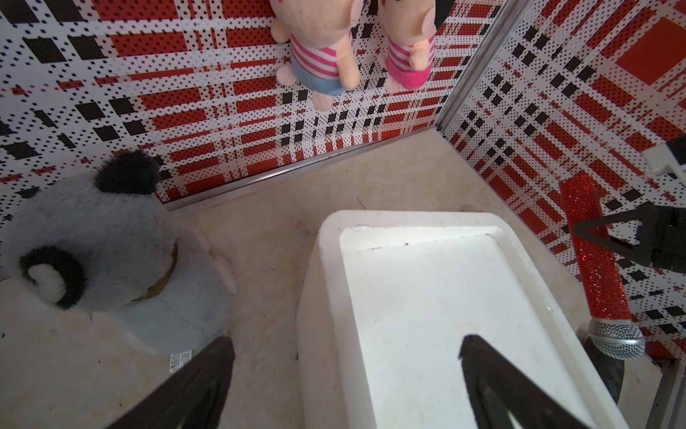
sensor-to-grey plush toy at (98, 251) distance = 19 centimetres.
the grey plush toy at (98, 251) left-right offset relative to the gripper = Left: 19 centimetres.
